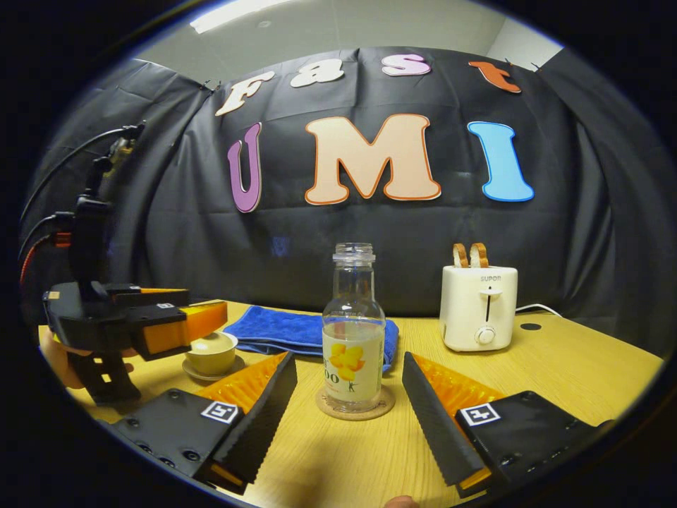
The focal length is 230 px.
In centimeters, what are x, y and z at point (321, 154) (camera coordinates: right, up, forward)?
(-5.6, 34.5, 62.7)

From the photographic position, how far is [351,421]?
0.582ft

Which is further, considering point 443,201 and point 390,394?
point 443,201

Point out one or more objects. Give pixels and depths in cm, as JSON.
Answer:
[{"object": "teacup", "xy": [209, 353], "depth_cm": 21.1}]

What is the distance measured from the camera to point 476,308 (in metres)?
0.312

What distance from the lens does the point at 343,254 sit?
20.3cm

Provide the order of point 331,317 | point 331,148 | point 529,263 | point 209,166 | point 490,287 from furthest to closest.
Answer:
point 209,166 > point 331,148 > point 529,263 > point 490,287 > point 331,317

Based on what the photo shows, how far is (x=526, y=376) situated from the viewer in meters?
0.188

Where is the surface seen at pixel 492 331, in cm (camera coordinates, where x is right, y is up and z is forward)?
(25.2, -14.6, 28.6)

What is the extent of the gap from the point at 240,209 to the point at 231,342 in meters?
0.558

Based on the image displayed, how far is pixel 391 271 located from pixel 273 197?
1.455ft

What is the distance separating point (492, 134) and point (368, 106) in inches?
16.39

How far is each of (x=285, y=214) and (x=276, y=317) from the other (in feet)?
1.157

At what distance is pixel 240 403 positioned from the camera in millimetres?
75

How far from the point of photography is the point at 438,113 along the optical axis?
527mm

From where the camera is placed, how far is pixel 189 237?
27.77 inches

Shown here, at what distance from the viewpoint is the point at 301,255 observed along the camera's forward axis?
66.5 centimetres

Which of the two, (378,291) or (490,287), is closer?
(490,287)
